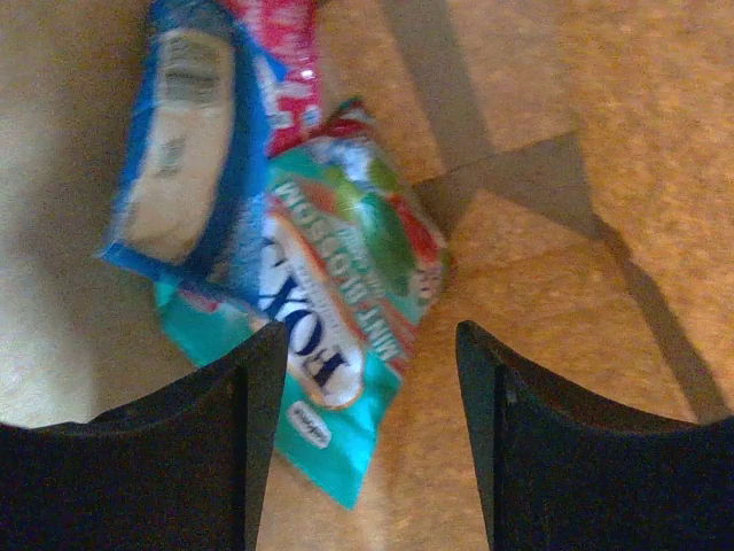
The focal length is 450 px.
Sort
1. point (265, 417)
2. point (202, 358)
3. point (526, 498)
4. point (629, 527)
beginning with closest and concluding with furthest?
point (629, 527)
point (526, 498)
point (265, 417)
point (202, 358)

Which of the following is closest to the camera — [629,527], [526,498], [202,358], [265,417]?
[629,527]

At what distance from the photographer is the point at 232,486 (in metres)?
0.091

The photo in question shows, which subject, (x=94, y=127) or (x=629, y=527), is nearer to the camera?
(x=629, y=527)

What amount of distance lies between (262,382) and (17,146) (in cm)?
10.9

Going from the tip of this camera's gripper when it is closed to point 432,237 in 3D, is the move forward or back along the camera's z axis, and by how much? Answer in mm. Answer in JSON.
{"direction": "forward", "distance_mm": 117}

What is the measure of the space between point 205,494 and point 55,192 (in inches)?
4.74

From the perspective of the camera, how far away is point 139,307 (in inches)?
6.45

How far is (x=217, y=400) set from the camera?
84 mm

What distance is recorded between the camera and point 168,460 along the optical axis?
0.208 ft

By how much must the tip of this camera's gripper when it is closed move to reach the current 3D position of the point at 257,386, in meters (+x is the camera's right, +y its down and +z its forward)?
(-0.027, 0.010, -0.040)

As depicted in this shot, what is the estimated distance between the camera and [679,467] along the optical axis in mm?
45

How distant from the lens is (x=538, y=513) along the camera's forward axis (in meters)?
0.076

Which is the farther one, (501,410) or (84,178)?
(84,178)

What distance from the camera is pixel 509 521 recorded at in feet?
0.301

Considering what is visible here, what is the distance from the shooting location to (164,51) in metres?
0.156

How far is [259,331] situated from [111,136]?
0.092 meters

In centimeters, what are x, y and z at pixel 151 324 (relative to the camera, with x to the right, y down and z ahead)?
(-8.3, 1.6, 16.7)

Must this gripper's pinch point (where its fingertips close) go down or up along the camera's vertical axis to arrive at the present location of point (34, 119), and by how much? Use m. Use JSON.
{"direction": "up", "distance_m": 0.067}

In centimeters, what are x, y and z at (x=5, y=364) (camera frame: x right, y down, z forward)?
(-10.9, 2.4, 13.1)

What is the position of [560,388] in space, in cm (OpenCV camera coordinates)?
(3.7, 2.1, 8.8)

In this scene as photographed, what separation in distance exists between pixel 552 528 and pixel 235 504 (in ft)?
0.203

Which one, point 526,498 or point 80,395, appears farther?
point 80,395

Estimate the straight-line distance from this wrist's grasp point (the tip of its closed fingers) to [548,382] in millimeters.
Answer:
69

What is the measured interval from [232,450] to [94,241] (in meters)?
0.103

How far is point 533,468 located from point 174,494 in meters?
0.058

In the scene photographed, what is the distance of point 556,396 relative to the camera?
8.4 centimetres
